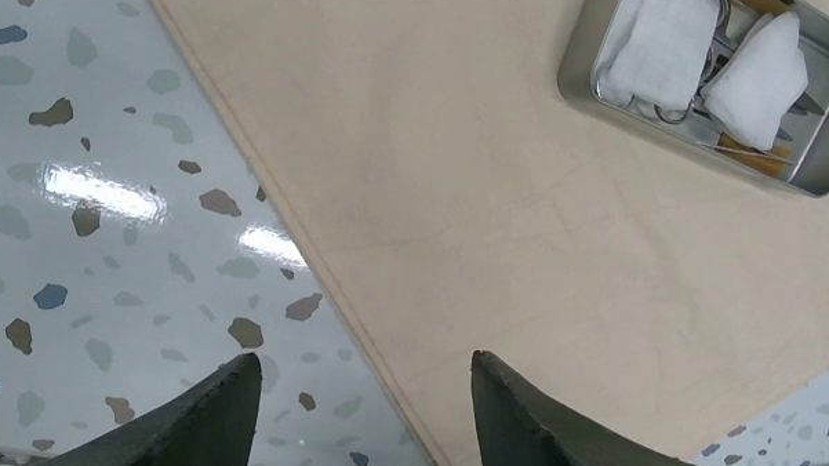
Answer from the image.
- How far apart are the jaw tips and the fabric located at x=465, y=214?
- 170 mm
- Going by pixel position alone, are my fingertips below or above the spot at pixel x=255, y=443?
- above
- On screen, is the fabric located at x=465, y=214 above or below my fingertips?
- above
